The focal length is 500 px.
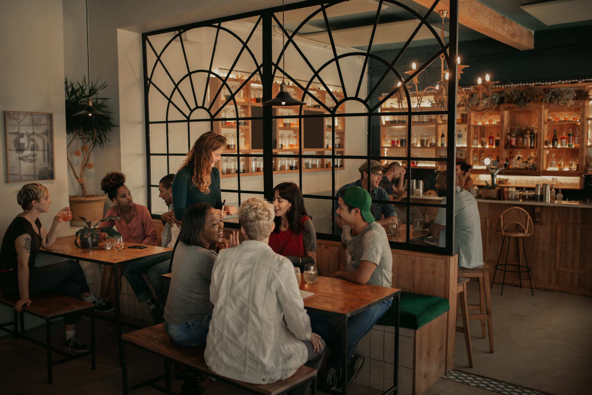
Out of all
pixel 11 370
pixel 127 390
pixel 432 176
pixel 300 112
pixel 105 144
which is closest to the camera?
pixel 127 390

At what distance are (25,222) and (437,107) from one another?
5.43 m

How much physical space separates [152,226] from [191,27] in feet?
6.80

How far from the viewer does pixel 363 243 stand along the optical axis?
3125mm

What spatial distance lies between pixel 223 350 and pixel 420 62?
7678mm

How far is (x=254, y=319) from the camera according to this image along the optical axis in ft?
7.29

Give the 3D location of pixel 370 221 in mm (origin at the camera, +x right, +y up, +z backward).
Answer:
(479, -156, -3223)

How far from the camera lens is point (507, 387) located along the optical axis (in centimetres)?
341

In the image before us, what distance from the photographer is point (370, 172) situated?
13.3 feet

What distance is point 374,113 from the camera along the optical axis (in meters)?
3.93

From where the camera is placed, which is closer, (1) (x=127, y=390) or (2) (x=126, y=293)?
(1) (x=127, y=390)

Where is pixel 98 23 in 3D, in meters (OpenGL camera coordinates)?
(-2.16, 1.91, -5.47)

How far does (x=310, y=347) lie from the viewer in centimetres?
258

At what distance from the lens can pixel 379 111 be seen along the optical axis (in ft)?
35.4

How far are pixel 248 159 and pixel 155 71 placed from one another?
1.75 m

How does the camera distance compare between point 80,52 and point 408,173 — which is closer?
point 408,173

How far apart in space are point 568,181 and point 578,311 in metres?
3.80

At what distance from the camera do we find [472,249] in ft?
13.2

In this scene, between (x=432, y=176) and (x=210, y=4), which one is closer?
(x=210, y=4)

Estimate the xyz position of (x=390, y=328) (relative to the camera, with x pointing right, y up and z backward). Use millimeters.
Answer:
(614, -853, -3270)

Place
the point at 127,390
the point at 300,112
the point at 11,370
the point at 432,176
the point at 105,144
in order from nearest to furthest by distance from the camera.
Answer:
the point at 127,390, the point at 11,370, the point at 300,112, the point at 105,144, the point at 432,176

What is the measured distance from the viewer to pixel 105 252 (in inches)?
159

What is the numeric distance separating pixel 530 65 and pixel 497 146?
4.83 feet
